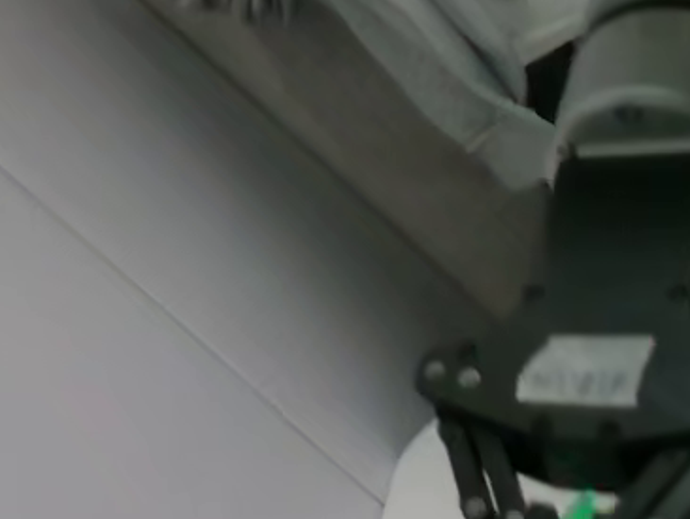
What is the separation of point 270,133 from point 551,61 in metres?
0.29

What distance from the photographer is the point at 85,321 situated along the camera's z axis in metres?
0.71

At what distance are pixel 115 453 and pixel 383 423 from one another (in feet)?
0.86

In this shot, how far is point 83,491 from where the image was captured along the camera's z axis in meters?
0.63

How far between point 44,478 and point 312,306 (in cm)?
32.5

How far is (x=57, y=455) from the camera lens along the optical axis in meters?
0.63

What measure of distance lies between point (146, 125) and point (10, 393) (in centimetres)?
31.0

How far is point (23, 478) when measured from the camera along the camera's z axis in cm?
60.8

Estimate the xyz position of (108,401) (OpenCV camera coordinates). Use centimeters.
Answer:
(-14.2, 8.5, 68.4)

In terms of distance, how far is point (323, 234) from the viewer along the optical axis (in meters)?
0.98

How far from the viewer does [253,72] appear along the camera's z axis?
1033 millimetres

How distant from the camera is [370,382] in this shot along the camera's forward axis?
2.934 ft

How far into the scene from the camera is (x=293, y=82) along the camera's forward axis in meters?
1.04

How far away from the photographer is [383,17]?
31.16 inches

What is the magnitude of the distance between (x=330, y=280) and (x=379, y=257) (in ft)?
0.32

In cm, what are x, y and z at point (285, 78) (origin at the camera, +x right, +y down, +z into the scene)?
(-5.4, -16.4, 103.4)

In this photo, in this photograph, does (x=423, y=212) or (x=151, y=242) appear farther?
(x=423, y=212)

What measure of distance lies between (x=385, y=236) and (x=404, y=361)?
155mm

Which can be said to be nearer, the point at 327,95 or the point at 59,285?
the point at 59,285

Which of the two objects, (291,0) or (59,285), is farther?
(291,0)

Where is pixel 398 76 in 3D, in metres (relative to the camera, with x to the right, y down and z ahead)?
(0.038, -0.132, 0.828)
